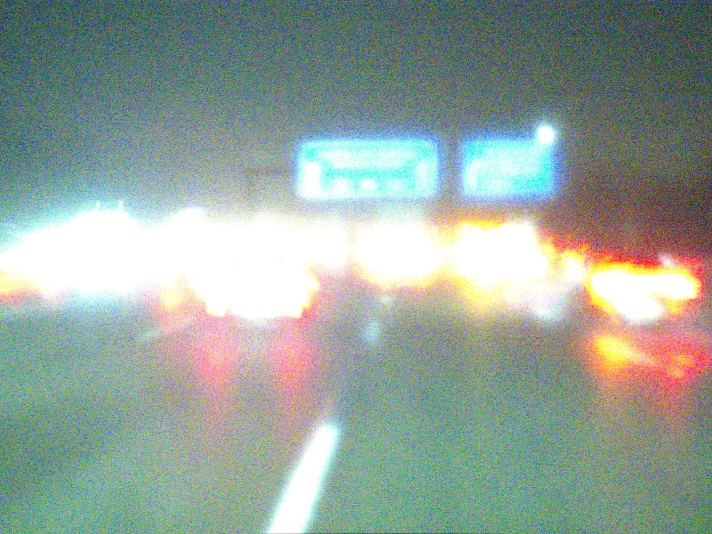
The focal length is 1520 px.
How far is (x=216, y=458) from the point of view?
10676 mm

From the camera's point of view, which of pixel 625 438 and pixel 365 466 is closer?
pixel 365 466

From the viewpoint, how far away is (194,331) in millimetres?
23959

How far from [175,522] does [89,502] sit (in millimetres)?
884

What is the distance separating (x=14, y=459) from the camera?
10.7 meters

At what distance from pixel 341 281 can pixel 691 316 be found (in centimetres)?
613

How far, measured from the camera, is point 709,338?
25.5 metres

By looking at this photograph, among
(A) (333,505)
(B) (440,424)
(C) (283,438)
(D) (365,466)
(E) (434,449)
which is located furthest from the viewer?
(B) (440,424)

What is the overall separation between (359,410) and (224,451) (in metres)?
3.12

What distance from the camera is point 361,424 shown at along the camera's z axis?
12638 mm

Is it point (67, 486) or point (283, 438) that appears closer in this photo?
point (67, 486)

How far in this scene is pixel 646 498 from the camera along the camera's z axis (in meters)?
9.03

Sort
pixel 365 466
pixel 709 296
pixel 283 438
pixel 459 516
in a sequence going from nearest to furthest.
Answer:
pixel 459 516 < pixel 365 466 < pixel 283 438 < pixel 709 296

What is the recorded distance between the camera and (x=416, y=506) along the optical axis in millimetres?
8784

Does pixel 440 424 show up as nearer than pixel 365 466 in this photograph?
No

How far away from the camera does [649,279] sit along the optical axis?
2578 cm

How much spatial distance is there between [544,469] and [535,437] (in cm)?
176

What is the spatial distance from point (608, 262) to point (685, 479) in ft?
114

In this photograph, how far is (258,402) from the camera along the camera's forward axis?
14312mm

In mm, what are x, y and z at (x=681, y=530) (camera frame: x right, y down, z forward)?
(1753, 1409, 8194)

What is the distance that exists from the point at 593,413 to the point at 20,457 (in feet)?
17.5

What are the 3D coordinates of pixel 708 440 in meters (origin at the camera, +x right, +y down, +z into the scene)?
(2.71, 1.32, 11.69)

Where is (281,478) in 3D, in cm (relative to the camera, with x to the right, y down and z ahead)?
(-48, 137, 994)
